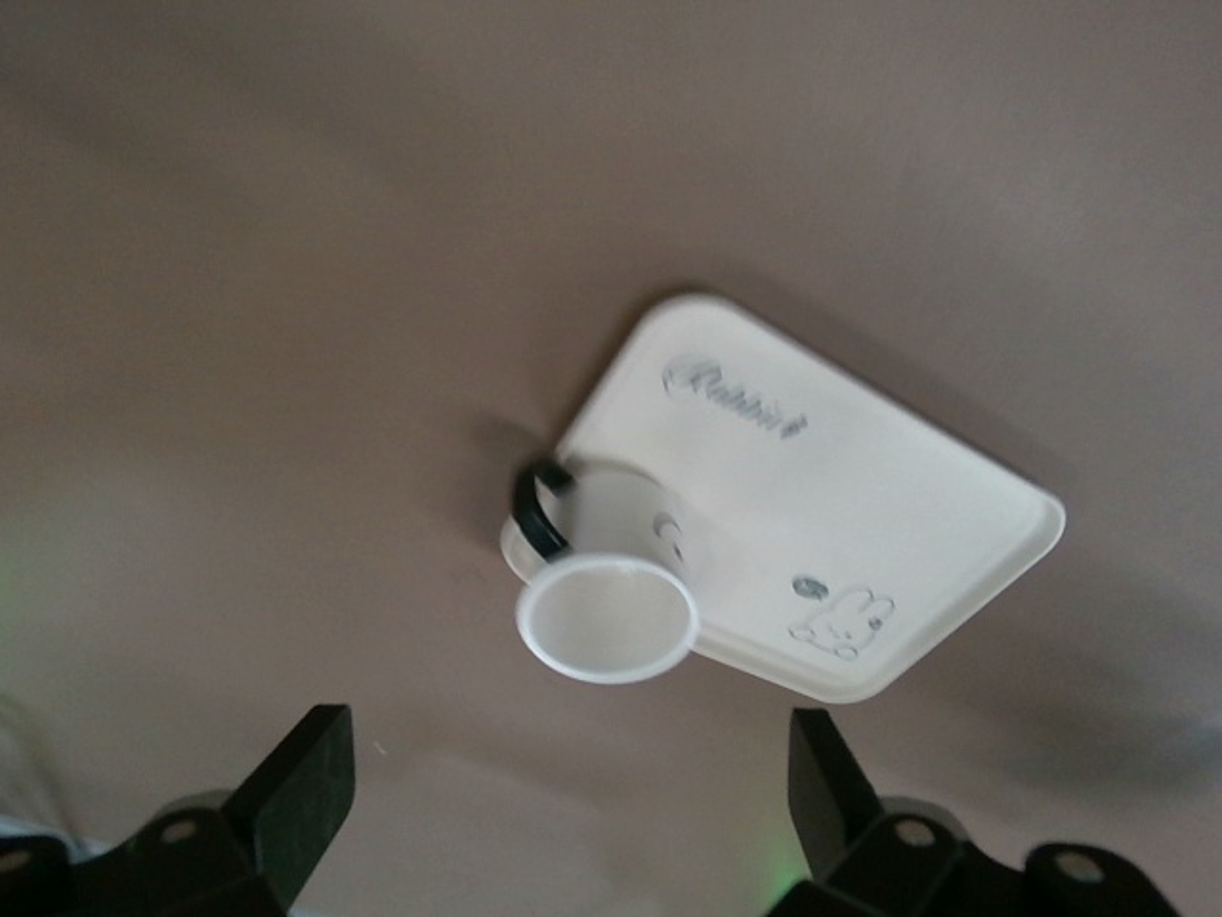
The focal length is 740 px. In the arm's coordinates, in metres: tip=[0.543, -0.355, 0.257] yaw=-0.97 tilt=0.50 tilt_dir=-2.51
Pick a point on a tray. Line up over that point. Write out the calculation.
Tray: pixel (896, 516)
Where the gripper would land: (583, 305)
Error right in the image ≈ 0.191 m
Error up in the image ≈ -0.146 m
Image right, in the arm's axes = (cos(yaw), sin(yaw)) = (cos(-0.97), sin(-0.97)) = (0.565, -0.825)
Image up, in the arm's axes = (-sin(yaw), cos(yaw)) = (0.825, 0.565)
Move = error right * image right + error up * image up = 0.191 * (0.565, -0.825) + (-0.146) * (0.825, 0.565) = (-0.013, -0.240) m
Target = tip + move = (0.543, -0.355) + (-0.013, -0.240) = (0.530, -0.595) m
Length of the move = sqrt((-0.013)^2 + (-0.240)^2) = 0.240 m
Lined up before moving (within 0.02 m)? 0.240 >= 0.02, so no
